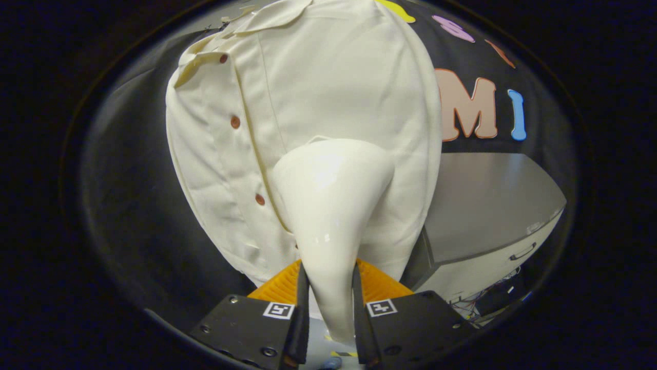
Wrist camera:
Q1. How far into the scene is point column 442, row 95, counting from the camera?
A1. 33 centimetres

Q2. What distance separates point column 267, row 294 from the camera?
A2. 8 centimetres

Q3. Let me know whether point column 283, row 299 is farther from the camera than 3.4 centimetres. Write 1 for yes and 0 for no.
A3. 1

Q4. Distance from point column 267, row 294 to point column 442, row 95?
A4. 59 centimetres

